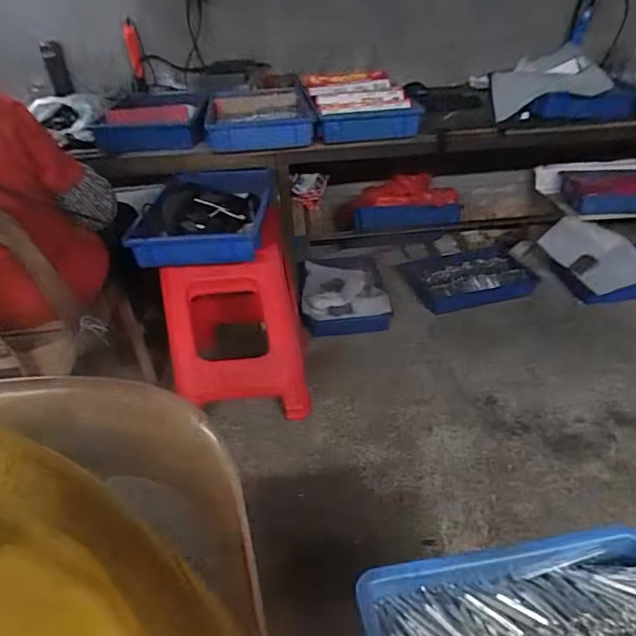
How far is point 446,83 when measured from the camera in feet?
5.445

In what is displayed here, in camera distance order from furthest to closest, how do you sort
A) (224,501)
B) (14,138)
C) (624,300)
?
(624,300), (14,138), (224,501)

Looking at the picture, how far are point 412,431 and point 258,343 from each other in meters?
0.804

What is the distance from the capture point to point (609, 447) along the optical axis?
1.191 m

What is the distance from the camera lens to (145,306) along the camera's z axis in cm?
159.6

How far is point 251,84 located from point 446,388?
1036 millimetres

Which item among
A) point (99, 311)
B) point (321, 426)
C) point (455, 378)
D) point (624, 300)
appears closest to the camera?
point (99, 311)

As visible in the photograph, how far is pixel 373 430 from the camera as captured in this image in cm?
127.0

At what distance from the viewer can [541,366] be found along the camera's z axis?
139.5 centimetres

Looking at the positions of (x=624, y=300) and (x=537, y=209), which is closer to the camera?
(x=624, y=300)

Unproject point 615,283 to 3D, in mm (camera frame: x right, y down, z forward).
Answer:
(1029, -120, 1695)

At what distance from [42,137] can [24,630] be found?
39.80 inches

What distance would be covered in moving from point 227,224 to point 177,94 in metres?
0.609

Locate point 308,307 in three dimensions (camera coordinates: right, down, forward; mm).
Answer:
(-29, -34, 1552)

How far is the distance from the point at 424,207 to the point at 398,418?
2.522 feet

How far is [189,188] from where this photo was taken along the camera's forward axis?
117.6cm

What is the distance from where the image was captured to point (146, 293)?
5.151 feet

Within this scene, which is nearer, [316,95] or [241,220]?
[241,220]

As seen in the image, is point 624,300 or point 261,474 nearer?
point 261,474

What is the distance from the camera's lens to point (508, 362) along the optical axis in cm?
142.7

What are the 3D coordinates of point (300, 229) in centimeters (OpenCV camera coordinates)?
(-5.3, -27.0, 148.4)

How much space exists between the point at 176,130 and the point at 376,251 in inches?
37.35

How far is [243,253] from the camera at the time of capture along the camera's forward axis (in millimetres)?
1003
